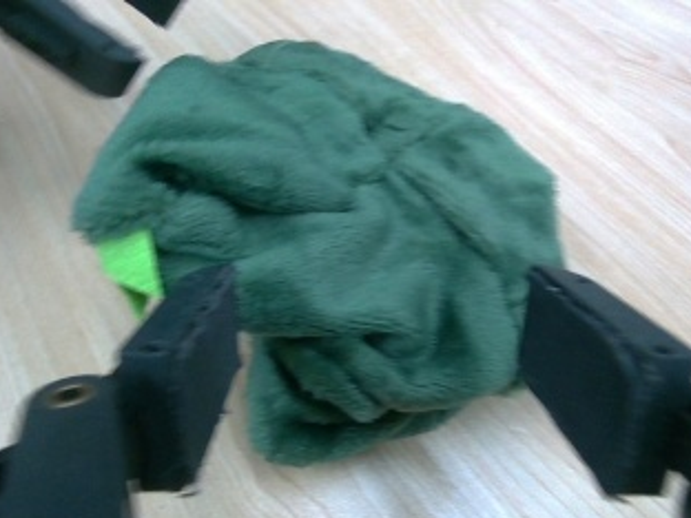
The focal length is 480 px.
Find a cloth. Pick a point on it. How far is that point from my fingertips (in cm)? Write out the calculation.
Where the fingertips would meet: at (375, 302), depth ≈ 11.2 cm
Cloth: at (346, 233), depth ≈ 13.1 cm
Forward = object depth − fingertip depth = 13.1 − 11.2 = 1.9 cm
Right of the fingertips ≈ -0.6 cm
Down from the fingertips ≈ -1.7 cm
Straight-line distance = √(forward² + right² + down²) = √(1.9² + (-0.6)² + (-1.7)²) = 2.6 cm
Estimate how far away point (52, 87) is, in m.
0.250
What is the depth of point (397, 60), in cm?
26.9
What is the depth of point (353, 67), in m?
0.183
